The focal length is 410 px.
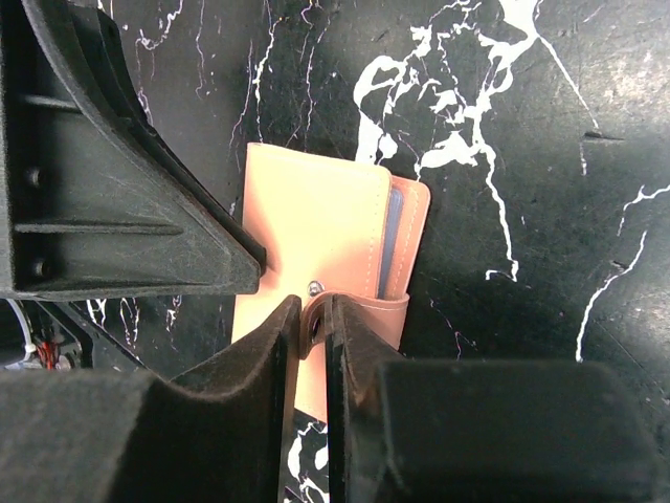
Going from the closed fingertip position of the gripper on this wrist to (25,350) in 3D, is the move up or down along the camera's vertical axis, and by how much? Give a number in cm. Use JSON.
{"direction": "down", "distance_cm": 6.6}

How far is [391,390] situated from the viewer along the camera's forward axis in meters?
0.040

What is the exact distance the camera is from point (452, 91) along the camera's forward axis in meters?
0.134

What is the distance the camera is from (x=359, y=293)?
0.513ft

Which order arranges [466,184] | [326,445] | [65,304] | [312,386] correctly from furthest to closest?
[65,304]
[326,445]
[312,386]
[466,184]

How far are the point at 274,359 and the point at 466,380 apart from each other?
6.3 centimetres

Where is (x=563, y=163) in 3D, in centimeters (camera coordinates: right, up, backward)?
(6.7, 2.7, -12.1)

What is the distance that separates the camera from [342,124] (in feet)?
0.524

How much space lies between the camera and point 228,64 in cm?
18.7

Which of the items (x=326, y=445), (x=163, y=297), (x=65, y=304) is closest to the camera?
(x=326, y=445)

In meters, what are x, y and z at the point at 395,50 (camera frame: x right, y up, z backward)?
(0.021, 0.071, -0.142)

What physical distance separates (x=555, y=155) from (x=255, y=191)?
111 millimetres

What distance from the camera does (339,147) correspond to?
0.532ft

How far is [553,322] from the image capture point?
13.1 centimetres

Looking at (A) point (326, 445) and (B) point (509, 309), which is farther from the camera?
(A) point (326, 445)

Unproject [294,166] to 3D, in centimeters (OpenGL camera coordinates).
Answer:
(-1.6, 3.4, -15.6)

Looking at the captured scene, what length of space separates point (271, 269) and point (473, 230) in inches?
3.28

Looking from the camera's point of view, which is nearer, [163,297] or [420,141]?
[420,141]

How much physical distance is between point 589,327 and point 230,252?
122mm

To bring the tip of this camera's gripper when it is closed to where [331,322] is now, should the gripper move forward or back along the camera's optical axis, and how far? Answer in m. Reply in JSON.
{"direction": "back", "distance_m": 0.027}

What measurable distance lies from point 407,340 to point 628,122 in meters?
0.100

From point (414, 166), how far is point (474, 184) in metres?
0.023

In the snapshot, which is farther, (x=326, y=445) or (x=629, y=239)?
(x=326, y=445)

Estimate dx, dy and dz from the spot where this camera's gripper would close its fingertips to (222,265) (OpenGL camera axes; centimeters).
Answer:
(-3.4, 1.3, -0.5)

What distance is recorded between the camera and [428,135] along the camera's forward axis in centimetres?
14.2

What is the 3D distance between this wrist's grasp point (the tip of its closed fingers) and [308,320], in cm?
0.9

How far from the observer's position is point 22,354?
13.97 inches
